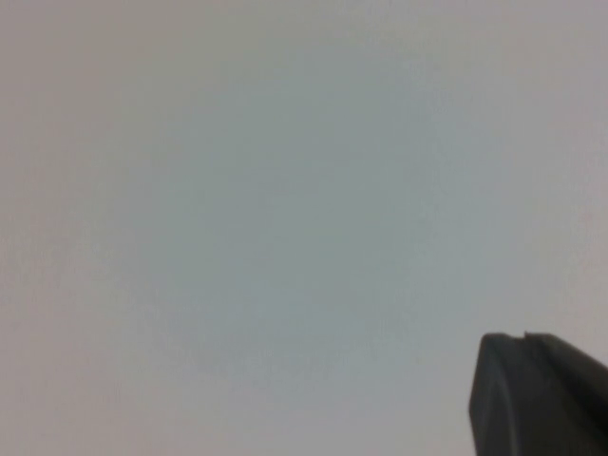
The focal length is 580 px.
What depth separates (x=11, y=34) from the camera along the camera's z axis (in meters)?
0.294

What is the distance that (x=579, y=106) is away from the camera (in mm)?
298

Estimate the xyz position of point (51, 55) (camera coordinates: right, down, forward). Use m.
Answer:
(-0.129, -0.090, 0.295)

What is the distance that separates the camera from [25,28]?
0.964 ft

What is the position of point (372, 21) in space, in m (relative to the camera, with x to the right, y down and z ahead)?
(0.034, -0.107, 0.294)

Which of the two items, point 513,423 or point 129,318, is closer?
point 513,423

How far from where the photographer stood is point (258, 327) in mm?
311

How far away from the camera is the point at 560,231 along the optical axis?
0.305m

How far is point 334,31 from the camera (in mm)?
294

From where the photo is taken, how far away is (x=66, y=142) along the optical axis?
0.301 m

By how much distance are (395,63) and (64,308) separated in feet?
0.710

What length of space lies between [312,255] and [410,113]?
89mm

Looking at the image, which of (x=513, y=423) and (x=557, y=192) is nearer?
(x=513, y=423)

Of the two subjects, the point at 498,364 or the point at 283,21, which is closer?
the point at 498,364

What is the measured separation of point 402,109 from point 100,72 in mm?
155

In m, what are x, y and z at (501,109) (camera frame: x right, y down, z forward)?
(0.100, -0.064, 0.298)

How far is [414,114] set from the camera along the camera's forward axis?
0.298 meters

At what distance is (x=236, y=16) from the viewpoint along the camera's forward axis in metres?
0.294

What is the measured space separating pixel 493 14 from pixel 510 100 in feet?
0.143

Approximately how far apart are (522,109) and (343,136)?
92 mm

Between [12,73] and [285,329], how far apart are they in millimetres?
192
